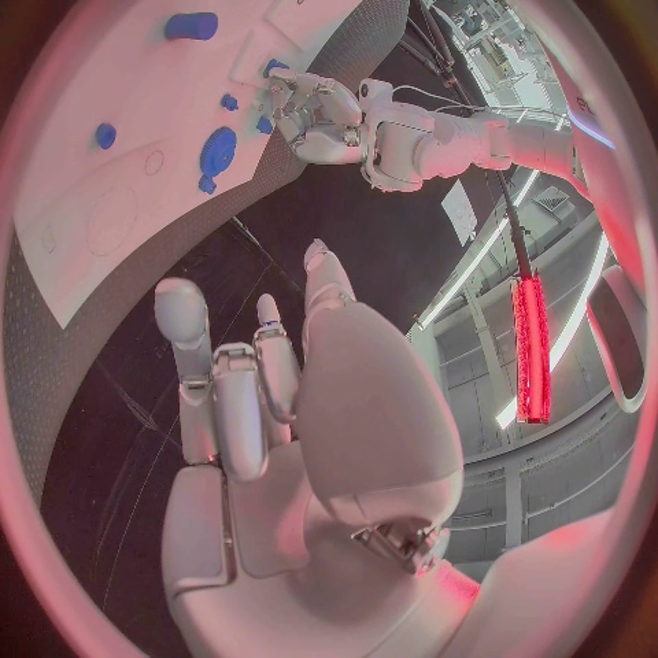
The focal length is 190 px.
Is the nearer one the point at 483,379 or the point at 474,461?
the point at 474,461

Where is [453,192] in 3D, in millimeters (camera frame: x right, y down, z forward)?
(848, -710, 907)

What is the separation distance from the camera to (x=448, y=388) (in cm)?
262.5

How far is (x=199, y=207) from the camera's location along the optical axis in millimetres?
241

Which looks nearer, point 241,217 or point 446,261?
point 241,217

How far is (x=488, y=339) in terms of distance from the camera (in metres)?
1.824

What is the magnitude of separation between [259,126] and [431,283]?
123.2 cm

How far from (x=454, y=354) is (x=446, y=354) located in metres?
0.147

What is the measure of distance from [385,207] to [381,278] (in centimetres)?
34.7

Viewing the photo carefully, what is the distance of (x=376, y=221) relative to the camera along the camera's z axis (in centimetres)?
97.3

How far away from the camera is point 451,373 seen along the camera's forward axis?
8.621 ft

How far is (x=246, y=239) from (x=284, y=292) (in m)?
0.306

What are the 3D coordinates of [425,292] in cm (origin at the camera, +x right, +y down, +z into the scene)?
(70.2, -19.5, 114.5)

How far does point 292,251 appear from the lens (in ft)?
3.247

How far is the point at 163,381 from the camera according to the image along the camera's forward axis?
1.756 ft

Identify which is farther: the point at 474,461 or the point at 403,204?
the point at 474,461

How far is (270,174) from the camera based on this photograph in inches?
16.83

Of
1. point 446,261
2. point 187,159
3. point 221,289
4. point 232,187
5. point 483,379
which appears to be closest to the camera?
point 187,159

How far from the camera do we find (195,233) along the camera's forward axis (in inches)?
10.95

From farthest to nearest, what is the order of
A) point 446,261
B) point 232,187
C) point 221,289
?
point 446,261, point 221,289, point 232,187

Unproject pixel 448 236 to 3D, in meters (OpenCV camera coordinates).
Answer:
(0.839, -0.491, 1.010)

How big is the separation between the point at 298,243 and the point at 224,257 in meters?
0.407

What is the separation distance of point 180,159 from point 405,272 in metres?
1.180
